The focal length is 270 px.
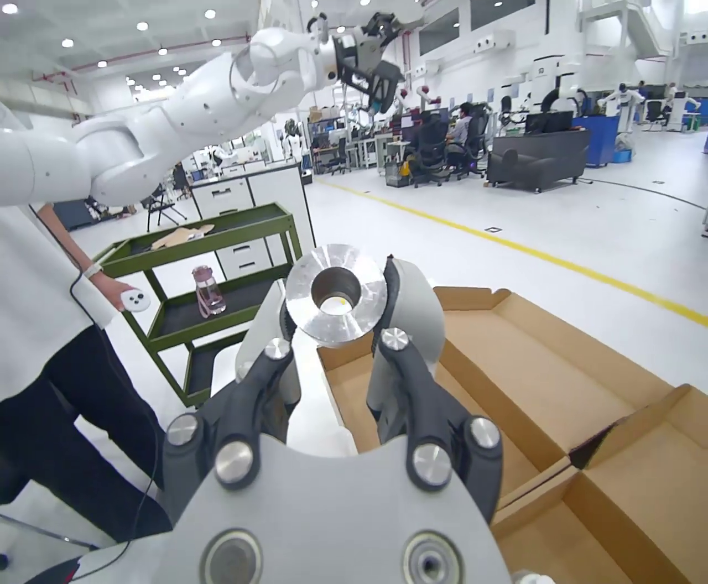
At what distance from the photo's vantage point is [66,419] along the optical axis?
59.1 centimetres

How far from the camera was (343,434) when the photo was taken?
0.317 metres

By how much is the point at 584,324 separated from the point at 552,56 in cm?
311.4

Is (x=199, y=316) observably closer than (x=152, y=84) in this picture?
Yes

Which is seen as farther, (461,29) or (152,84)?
(152,84)

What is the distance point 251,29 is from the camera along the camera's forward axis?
5305 mm

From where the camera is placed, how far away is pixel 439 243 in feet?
7.359

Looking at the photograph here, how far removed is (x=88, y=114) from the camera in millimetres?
5194

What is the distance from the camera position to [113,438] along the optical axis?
72.7 centimetres

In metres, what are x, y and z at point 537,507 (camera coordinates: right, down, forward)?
(0.210, 0.240, 0.257)

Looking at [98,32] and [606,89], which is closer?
[606,89]

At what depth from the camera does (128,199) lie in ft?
1.384

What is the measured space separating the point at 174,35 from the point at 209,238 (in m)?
6.977

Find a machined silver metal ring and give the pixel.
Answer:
(354, 327)

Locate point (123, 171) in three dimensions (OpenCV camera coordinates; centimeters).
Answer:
(-32.6, -16.7, 38.3)

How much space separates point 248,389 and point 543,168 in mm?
3619

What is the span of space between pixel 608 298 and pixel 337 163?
18.189 ft

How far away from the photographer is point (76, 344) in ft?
1.959
